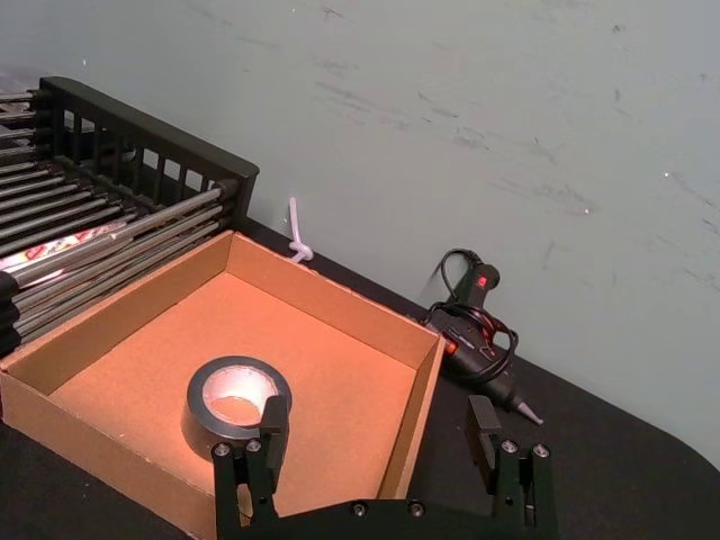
camera-to-surface at [473, 259] distance ... 0.424 metres
nearer to lens (the surface at [275, 212] / the surface at [97, 93]) ... the surface at [97, 93]
shallower of the surface at [125, 437] and the surface at [171, 134] ... the surface at [125, 437]
the surface at [659, 358] depth estimate ... 0.401 metres
camera depth of the surface at [493, 29] ... 0.350 metres
spatial distance the surface at [125, 437] to the surface at [473, 259] ... 0.317 metres
